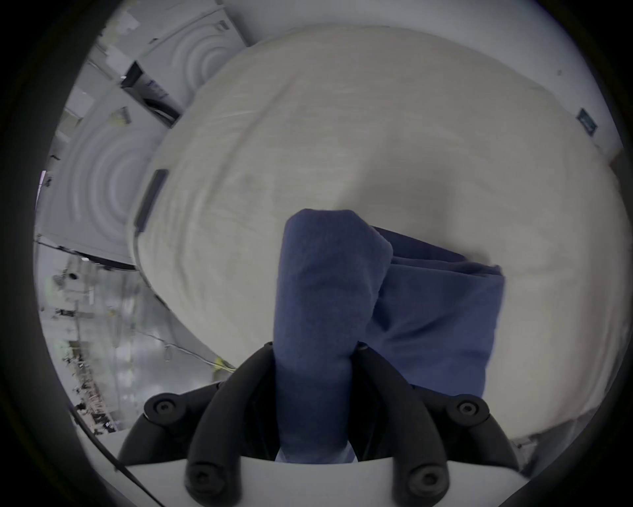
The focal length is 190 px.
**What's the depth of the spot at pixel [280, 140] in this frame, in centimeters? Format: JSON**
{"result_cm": 23}

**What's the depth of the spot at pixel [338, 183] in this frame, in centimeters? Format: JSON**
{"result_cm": 19}

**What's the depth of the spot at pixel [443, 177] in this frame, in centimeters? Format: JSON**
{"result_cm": 16}

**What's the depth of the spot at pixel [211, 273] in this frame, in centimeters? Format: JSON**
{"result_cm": 22}

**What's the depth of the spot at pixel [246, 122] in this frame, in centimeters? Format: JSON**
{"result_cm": 26}

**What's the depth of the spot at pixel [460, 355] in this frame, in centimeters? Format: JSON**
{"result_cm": 12}

